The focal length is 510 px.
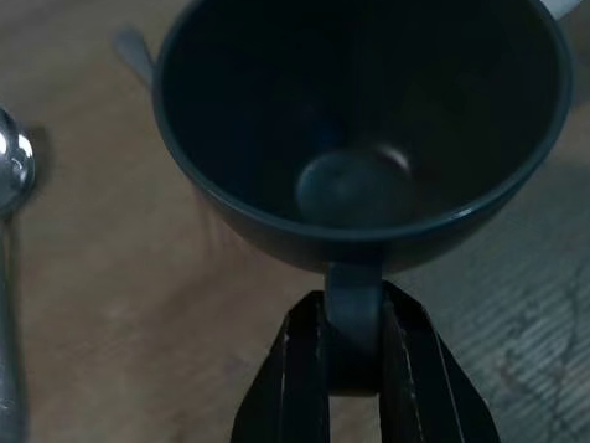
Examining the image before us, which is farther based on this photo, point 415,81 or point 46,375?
point 46,375

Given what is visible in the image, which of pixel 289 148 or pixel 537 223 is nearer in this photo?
pixel 289 148

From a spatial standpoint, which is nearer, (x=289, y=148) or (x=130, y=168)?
(x=289, y=148)

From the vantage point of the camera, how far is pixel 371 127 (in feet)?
0.54

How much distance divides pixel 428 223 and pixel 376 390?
0.03m

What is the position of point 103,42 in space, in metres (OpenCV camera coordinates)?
(-0.115, -0.108, 0.314)

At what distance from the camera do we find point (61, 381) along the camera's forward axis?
193mm

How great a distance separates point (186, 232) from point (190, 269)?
0.02 meters

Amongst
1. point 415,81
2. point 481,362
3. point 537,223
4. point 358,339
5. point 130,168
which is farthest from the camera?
point 130,168

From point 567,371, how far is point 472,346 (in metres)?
0.03

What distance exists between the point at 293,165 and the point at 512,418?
0.11 meters

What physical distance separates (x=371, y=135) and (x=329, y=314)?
8.5 cm

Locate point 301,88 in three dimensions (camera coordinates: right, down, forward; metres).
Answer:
(0.002, -0.040, 0.154)

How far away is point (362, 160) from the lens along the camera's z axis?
0.17 metres

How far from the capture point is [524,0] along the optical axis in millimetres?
110

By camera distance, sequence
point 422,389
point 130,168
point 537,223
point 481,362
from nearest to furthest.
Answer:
point 422,389, point 481,362, point 537,223, point 130,168

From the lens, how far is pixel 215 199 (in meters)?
0.09

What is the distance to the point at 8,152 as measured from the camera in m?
0.25

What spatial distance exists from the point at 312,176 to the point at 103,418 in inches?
4.51

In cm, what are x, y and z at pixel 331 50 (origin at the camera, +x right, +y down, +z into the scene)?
(1.1, -4.9, 14.7)

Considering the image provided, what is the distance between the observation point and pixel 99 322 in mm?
205

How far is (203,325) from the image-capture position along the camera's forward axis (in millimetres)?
197

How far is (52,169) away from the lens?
0.844ft
